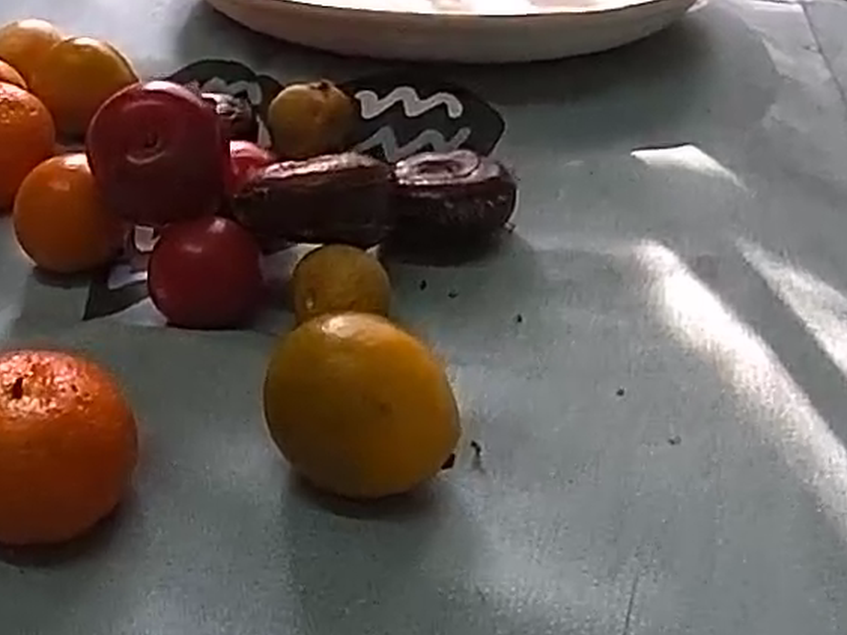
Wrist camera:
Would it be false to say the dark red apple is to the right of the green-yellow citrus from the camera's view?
yes
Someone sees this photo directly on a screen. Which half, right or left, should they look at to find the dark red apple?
left
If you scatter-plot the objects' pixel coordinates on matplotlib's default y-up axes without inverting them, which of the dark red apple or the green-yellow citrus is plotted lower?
the dark red apple
